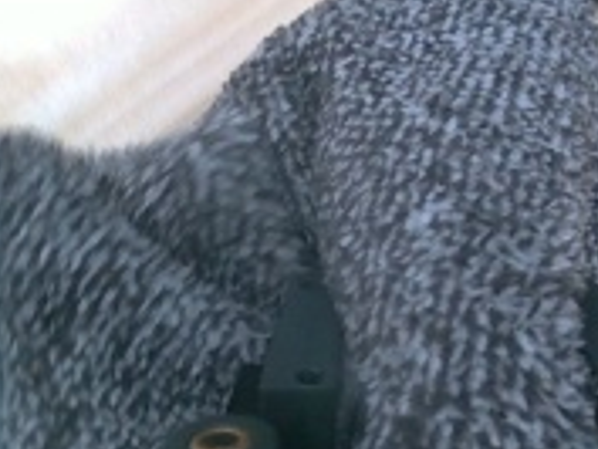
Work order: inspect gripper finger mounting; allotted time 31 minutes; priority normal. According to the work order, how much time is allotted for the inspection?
The work order allots 31 minutes for the inspection.
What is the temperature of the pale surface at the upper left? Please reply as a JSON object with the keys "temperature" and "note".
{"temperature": null, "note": "The temperature cannot be determined from the photograph."}
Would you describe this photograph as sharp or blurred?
The photograph is noticeably blurred.
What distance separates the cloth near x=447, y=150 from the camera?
Roughly 3.4 inches
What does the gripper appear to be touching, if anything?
Grey, fuzzy knitted fabric
